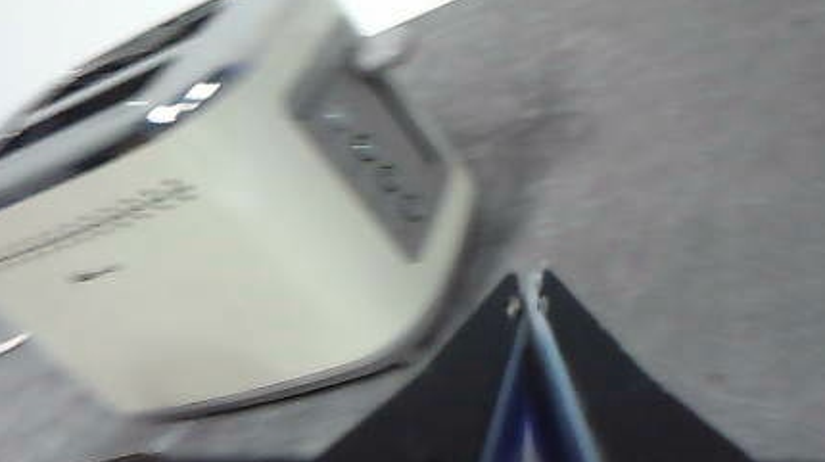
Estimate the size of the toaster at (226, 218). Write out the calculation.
Physical span ≈ 24.7 cm
Endpoints: (6, 327), (423, 122)
Span in pixels = sqrt((423 - 6)^2 + (327 - 122)^2) = 465 px
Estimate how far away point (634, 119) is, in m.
0.522
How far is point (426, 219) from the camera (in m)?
0.450
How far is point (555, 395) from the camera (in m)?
0.098
